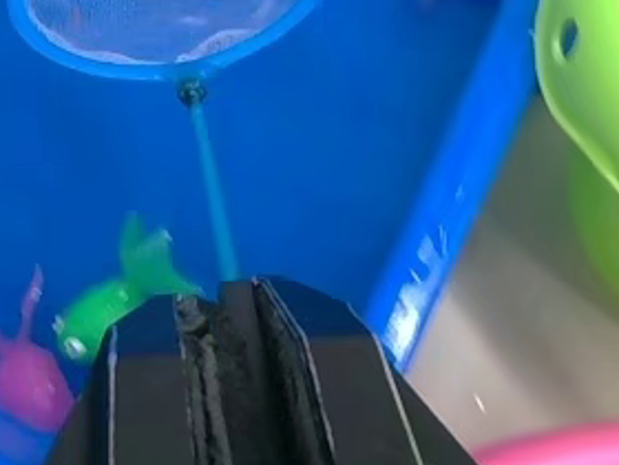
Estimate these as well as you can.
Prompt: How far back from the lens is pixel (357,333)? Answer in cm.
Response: About 8 centimetres.

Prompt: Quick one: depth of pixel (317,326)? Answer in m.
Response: Estimated at 0.08 metres.

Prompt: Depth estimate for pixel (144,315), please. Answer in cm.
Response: It's about 8 centimetres away.

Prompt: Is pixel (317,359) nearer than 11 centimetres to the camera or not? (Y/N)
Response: Y

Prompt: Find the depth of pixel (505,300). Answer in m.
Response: Roughly 0.21 metres from the viewpoint.

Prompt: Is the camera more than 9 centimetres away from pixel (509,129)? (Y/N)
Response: Y

